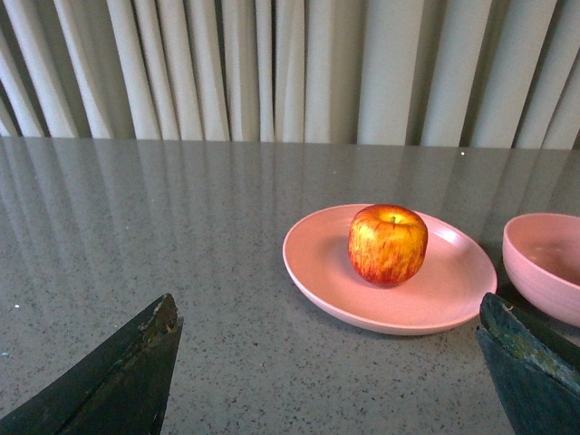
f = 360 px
**Needed: the hand-frame displacement taking the fingertips to the plate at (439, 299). Round it.**
The plate is 5 in right, 6 in down and 6 in forward.

**how far in front of the tool tip is the bowl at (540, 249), along the approach
Round it.**
Roughly 9 in.

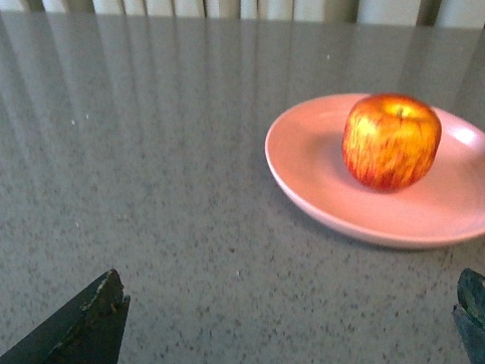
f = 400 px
**how far in front of the tool tip is the plate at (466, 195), along the approach
Round it.**
Roughly 7 in.

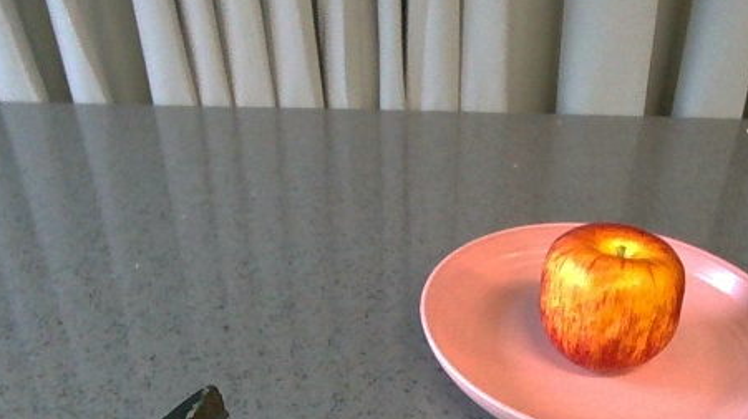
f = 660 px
**how far in front of the tool tip is the apple, along the approach
Round it.**
Roughly 7 in.

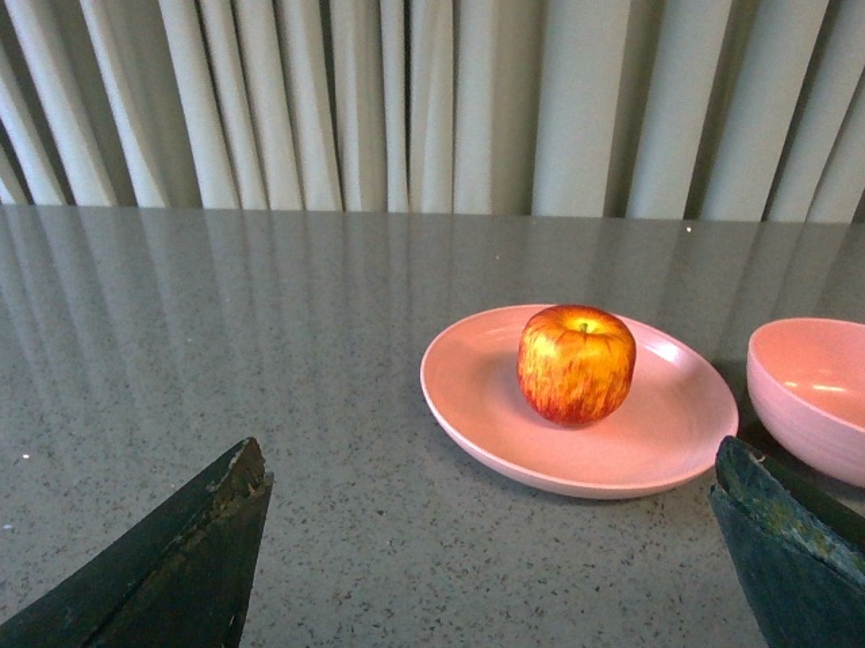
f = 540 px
**how far in front of the tool tip is the apple, along the approach
Round it.**
Roughly 7 in.

